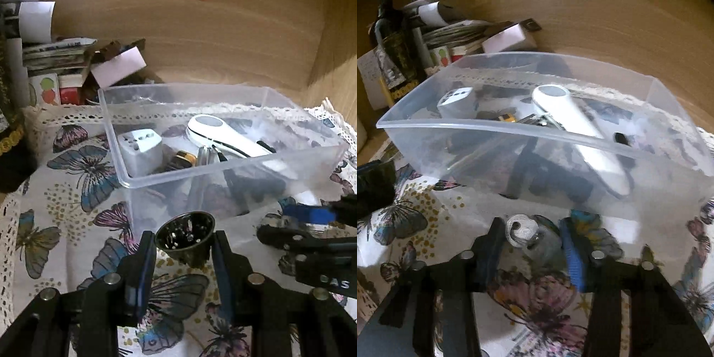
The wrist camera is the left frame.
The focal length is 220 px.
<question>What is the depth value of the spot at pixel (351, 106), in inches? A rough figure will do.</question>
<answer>14 inches</answer>
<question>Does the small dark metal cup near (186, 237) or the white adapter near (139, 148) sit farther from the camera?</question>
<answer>the white adapter</answer>
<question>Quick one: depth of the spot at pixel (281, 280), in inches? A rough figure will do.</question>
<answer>6 inches</answer>
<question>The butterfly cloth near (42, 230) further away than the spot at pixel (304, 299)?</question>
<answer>yes</answer>
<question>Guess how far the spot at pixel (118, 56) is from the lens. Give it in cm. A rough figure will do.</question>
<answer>26 centimetres</answer>
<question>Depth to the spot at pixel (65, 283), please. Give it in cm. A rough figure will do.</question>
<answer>13 centimetres</answer>
